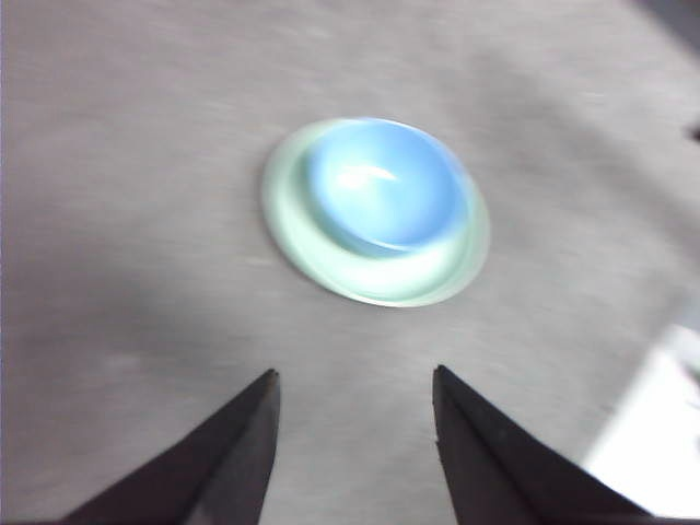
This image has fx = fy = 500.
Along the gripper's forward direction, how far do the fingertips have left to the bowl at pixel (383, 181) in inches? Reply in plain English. Estimated 14.9 in.
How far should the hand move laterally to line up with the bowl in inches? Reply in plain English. Probably 0.9 in to the right.
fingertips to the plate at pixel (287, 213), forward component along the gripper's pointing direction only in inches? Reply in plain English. Looks like 12.3 in.
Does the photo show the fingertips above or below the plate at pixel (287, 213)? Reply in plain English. The fingertips appear below the plate at pixel (287, 213) in the photo.
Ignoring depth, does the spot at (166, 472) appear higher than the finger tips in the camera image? No.
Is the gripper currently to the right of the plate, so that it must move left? Yes.
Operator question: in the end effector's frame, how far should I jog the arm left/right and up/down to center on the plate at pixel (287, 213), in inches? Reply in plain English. Go 2.5 in to the left and 1.5 in down.
